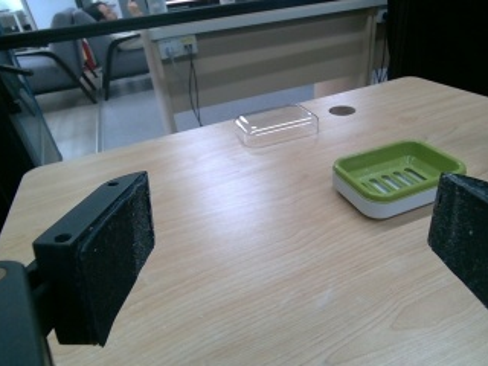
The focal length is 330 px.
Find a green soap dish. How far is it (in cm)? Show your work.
Location: (386, 177)
Edges: (342, 193), (459, 161)
Size in pixels = √((459 - 342)² + (193 - 161)²) = 121 px
True size ≈ 13.6 cm
Distance from the camera = focal length × true size / size in pixels = 330 × 13.6 / 121 = 37.1 cm
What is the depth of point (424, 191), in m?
0.35
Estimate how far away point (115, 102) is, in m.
2.79
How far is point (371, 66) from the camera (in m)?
1.70
